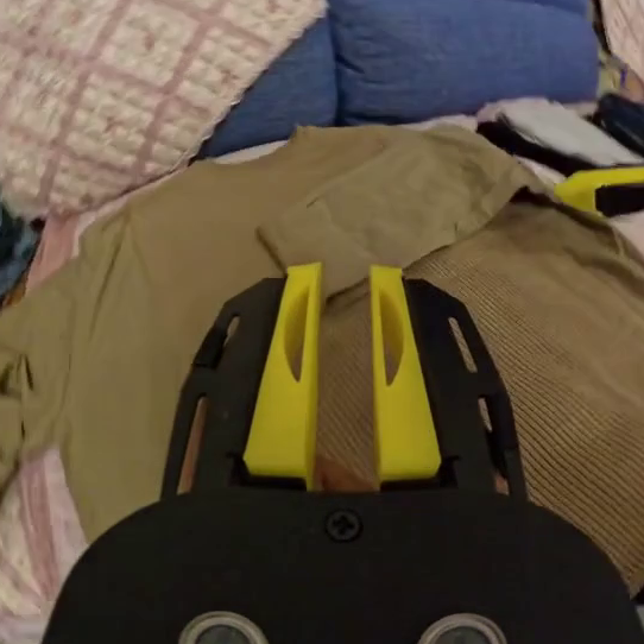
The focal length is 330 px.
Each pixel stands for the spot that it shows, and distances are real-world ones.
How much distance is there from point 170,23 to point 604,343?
126.5 centimetres

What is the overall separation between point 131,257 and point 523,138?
4.088 feet

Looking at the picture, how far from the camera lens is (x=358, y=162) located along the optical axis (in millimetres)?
874

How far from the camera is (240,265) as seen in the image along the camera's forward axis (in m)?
0.655

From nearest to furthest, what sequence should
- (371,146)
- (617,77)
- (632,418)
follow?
(632,418)
(371,146)
(617,77)

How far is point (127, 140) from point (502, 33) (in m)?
1.455

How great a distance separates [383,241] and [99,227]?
72.4cm

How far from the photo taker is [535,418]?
1.291 ft

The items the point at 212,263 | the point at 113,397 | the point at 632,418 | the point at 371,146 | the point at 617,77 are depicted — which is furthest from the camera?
the point at 617,77

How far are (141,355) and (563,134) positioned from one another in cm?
140.1

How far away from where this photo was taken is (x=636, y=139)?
84.2cm

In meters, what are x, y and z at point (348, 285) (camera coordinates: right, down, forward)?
(0.047, -0.063, 0.585)

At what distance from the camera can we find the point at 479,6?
0.836m

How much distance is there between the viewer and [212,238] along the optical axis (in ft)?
2.324

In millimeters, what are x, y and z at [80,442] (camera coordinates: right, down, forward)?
(-412, 218, 475)

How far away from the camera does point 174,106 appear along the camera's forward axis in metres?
0.758

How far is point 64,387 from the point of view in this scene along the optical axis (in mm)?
535

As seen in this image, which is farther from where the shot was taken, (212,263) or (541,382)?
(212,263)

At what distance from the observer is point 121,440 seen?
0.481 m

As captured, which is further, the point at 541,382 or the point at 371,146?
the point at 371,146

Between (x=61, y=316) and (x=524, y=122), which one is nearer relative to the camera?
(x=61, y=316)

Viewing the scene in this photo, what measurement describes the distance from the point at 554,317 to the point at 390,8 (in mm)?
1116

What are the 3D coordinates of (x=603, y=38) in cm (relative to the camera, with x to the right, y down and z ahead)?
(173.2, -168.4, 106.8)
